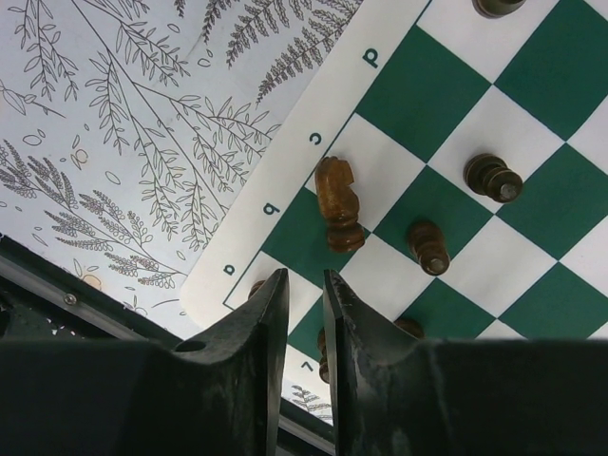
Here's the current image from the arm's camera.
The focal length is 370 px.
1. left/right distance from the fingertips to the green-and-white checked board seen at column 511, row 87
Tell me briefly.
Close to 0.078 m to the right.
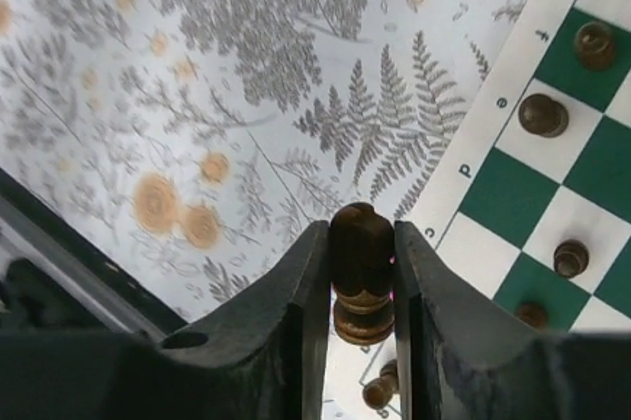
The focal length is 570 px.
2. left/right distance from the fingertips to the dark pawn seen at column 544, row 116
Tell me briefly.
Close to 0.072 m to the right.
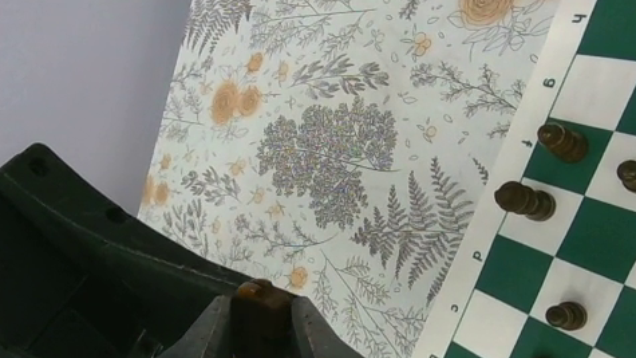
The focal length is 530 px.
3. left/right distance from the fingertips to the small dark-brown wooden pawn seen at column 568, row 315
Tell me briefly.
Close to 0.160 m to the right.
